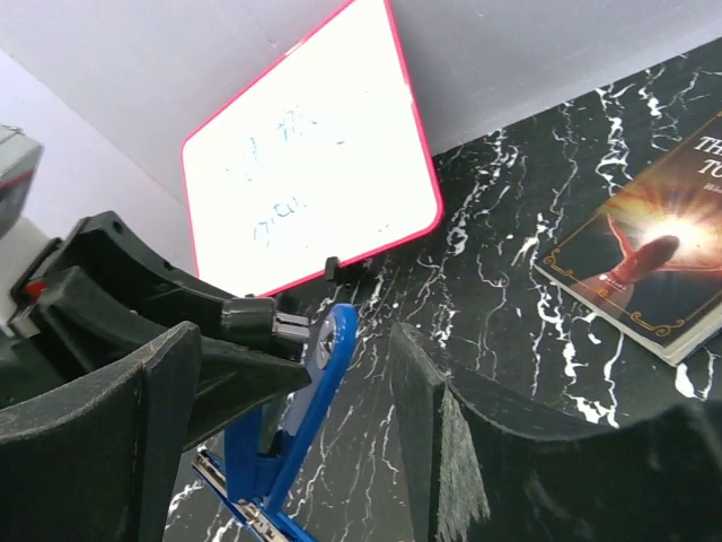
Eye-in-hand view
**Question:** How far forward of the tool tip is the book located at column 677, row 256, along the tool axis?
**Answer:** 145 mm or so.

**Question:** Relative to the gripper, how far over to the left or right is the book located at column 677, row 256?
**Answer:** My estimate is 265 mm right.

